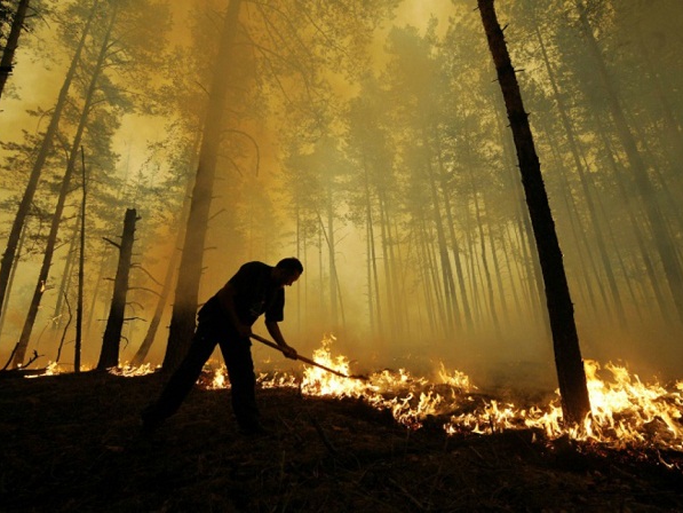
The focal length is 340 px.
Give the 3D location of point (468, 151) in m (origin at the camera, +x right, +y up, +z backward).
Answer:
(7.37, 6.03, -19.25)

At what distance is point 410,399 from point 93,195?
80.2ft

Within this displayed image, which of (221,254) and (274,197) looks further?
(274,197)

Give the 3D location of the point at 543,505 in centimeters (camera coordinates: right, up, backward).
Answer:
(154, -188, -249)

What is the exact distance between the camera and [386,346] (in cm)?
2243

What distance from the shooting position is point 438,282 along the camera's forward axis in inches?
1080

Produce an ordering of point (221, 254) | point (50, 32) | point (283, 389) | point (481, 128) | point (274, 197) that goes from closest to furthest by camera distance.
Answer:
point (283, 389)
point (50, 32)
point (481, 128)
point (221, 254)
point (274, 197)

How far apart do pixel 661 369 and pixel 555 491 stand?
1091cm

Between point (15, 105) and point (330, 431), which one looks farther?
point (15, 105)

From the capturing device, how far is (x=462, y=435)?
3.97 m

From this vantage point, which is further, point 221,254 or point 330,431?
point 221,254

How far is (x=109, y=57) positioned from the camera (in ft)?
49.5

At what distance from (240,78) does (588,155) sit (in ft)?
81.6

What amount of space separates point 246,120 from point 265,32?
2.95m

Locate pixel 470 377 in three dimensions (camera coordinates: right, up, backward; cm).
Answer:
(407, -377, -1044)

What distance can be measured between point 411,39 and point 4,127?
27105mm

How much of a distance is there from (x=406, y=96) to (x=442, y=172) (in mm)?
5271

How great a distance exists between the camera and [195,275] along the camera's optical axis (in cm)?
771

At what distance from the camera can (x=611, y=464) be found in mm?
3186

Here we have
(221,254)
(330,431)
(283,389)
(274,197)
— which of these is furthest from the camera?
(274,197)

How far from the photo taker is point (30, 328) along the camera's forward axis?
40.4ft

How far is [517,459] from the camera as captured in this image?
132 inches

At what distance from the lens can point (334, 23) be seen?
974 centimetres
